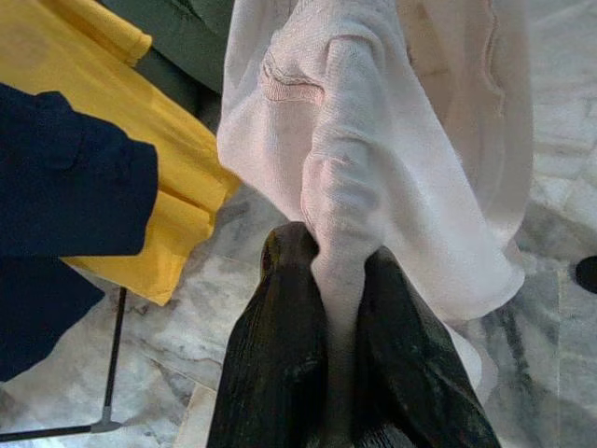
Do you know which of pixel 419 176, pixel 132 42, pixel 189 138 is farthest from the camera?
pixel 189 138

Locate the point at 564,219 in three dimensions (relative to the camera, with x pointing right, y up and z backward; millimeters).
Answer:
(469, 6, -661)

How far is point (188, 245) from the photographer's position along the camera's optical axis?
0.850 m

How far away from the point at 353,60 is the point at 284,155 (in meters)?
0.040

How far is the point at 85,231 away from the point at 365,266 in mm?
596

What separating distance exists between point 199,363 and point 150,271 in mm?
260

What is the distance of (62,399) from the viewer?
1.060m

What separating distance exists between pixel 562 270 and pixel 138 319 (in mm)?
993

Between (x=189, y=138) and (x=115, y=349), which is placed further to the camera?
(x=115, y=349)

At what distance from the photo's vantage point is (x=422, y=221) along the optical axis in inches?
4.25

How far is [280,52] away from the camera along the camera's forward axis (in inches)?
3.77

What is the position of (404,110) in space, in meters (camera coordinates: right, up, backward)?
(0.027, 0.030, -0.098)

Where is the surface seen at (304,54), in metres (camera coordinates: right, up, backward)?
(0.001, 0.039, -0.087)

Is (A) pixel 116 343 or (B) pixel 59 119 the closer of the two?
(B) pixel 59 119

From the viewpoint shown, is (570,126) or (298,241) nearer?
(298,241)

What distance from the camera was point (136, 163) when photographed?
587 mm

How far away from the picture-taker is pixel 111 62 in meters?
0.607

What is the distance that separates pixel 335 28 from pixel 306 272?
53mm

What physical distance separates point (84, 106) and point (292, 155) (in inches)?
23.72

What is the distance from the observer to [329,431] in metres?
0.064

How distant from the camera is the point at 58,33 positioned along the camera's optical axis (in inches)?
21.06

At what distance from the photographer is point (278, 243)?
7.3 cm

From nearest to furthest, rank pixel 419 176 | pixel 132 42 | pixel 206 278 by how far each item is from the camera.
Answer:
1. pixel 419 176
2. pixel 132 42
3. pixel 206 278
